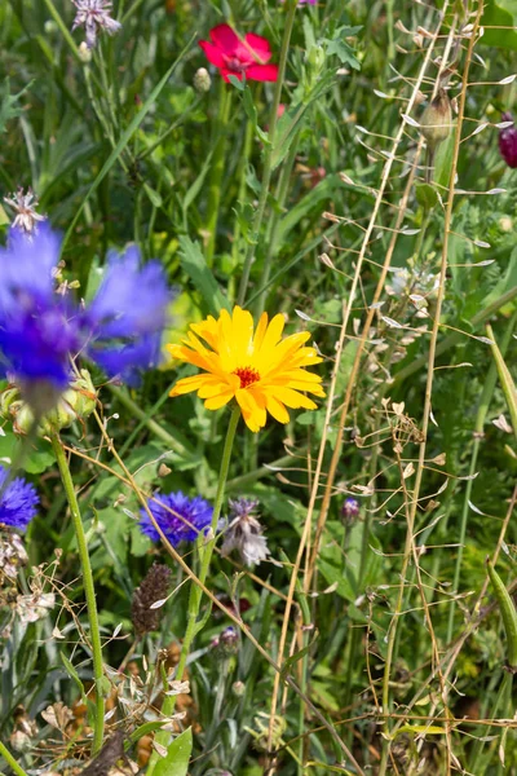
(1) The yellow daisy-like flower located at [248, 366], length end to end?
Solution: 5.6 cm
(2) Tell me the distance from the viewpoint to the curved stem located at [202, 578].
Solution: 52.1 cm
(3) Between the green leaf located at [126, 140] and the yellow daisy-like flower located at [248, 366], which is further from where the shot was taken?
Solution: the green leaf
